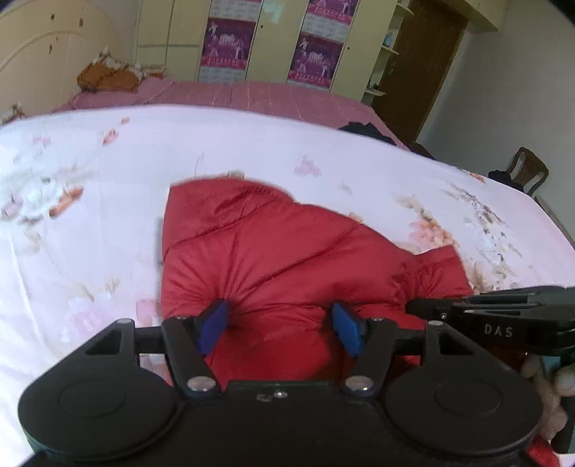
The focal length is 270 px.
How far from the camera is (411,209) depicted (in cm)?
35.5

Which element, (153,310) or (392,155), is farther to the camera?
(392,155)

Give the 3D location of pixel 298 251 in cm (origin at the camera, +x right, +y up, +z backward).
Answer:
(0.9, -0.4, -16.4)

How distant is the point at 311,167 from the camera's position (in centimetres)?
35.2

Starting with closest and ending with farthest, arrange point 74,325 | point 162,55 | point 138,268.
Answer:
1. point 74,325
2. point 138,268
3. point 162,55

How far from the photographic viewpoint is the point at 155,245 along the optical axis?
0.20m

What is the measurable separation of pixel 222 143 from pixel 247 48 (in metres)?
1.96

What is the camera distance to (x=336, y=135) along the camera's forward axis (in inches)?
17.98

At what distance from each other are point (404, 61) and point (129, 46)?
253.2 centimetres

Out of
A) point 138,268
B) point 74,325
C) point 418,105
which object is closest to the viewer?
point 74,325

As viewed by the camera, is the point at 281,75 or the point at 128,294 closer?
the point at 128,294

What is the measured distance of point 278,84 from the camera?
1635mm

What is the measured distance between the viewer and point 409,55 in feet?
6.74

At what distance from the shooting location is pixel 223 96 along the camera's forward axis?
1304 mm

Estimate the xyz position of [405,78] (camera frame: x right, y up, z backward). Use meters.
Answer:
(1.284, 1.759, -2.251)

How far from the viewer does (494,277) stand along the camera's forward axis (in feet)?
0.98

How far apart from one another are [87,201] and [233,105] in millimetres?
1198

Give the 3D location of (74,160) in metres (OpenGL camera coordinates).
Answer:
(-0.256, 0.104, -0.246)

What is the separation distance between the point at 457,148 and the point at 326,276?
306.1 cm

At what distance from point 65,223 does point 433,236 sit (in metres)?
0.42

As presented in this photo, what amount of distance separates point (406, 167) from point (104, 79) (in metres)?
1.52

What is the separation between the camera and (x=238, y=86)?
1.45 metres

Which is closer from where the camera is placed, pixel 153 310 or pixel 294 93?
pixel 153 310
